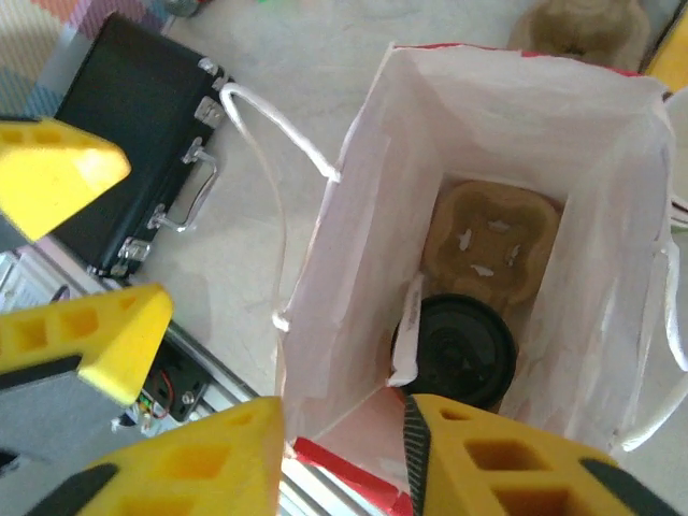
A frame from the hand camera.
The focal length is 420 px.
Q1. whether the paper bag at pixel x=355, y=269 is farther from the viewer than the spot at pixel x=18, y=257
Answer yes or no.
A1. No

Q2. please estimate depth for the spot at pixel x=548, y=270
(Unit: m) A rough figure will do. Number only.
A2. 0.34

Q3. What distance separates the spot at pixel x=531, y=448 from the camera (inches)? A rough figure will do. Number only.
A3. 3

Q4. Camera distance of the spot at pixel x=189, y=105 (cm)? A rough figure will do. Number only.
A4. 48

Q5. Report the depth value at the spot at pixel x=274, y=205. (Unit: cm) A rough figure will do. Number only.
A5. 51

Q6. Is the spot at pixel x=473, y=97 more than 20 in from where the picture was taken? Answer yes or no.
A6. No

